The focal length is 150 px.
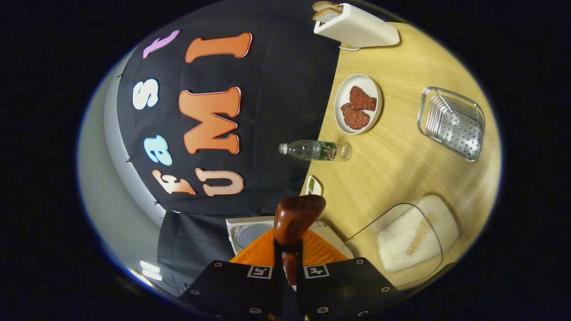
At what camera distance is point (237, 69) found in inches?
16.95

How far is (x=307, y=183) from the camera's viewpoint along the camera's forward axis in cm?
76.4

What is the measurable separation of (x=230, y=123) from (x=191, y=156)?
1.111 ft

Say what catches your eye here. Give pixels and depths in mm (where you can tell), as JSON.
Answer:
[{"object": "small seasoning dish", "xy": [313, 185], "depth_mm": 684}, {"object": "wooden spoon", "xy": [296, 216]}, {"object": "wire chopstick holder", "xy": [453, 122]}, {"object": "water bottle", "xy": [312, 150]}, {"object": "wooden table", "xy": [401, 169], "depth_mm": 227}, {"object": "cooker", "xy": [247, 232], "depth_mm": 453}]

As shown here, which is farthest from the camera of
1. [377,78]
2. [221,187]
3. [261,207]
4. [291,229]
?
[261,207]

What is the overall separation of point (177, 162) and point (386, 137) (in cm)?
100.3

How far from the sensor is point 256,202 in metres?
1.050

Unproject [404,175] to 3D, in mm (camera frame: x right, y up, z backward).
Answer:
(245, -30, -219)

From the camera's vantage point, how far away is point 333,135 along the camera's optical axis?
519 mm

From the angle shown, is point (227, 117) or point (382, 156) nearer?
point (382, 156)

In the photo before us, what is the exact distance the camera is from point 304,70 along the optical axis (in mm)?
468

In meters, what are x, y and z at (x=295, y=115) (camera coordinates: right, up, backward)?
(0.046, 0.250, -0.622)

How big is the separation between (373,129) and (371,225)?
0.286 meters

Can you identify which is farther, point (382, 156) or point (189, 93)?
point (189, 93)

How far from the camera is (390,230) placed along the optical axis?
0.740ft

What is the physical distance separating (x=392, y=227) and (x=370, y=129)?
0.926 ft

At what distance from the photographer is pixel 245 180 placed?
87.8 centimetres

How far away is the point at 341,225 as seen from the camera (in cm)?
44.3
